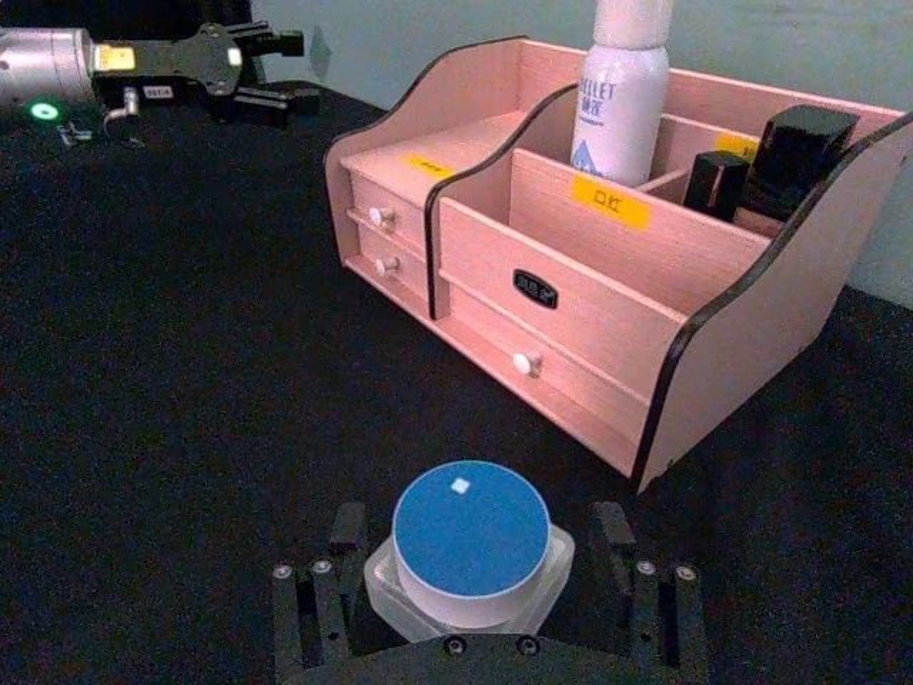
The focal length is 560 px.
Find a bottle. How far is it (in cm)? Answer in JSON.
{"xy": [625, 67], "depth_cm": 26.9}
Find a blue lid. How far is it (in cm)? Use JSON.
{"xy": [471, 521], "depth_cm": 19.0}
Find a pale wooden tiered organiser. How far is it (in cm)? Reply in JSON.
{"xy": [445, 181], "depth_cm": 31.9}
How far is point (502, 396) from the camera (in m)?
0.318
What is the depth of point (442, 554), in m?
0.181
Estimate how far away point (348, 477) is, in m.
0.276
